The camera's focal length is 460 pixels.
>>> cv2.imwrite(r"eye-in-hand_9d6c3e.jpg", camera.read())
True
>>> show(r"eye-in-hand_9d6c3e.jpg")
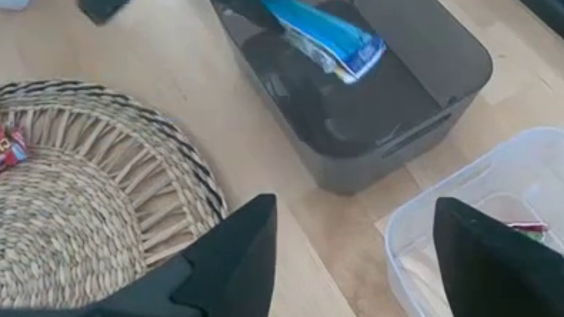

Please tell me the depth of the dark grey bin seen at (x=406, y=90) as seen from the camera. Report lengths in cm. 38.5 centimetres
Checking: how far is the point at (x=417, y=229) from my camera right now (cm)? 33.2 centimetres
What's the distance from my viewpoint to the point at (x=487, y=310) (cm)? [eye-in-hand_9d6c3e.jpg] 7.8 centimetres
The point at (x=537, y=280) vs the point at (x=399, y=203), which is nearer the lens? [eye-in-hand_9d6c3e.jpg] the point at (x=537, y=280)
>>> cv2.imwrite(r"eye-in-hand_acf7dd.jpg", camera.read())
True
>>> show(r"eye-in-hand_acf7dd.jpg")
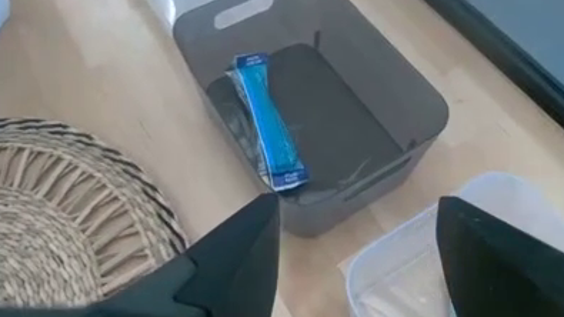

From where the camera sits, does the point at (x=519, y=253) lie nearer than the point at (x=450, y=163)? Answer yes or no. yes
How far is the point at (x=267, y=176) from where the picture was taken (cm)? 36.9 centimetres
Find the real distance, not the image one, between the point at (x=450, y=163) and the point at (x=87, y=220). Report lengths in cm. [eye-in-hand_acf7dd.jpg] 29.7 centimetres
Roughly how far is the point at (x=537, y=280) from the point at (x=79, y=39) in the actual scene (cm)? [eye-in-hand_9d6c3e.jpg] 46.4 centimetres
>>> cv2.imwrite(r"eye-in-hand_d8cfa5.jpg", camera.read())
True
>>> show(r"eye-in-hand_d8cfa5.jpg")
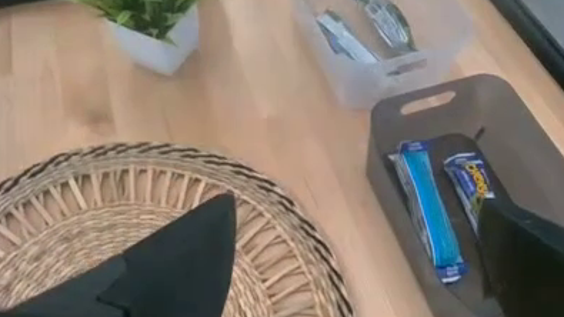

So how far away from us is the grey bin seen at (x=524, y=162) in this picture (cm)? 40.5 centimetres
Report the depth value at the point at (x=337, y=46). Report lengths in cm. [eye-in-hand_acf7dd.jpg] 41.6 centimetres
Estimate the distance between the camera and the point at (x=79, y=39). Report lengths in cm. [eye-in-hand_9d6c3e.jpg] 44.7 centimetres
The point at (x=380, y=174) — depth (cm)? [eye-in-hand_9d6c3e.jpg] 34.6 centimetres
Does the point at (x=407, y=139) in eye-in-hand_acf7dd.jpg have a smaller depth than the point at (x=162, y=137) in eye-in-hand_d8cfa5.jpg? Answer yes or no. yes
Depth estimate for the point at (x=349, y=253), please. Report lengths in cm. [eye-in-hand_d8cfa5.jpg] 40.6 centimetres
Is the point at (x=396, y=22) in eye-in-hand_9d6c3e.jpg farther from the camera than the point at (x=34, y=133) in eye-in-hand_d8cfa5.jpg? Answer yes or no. no
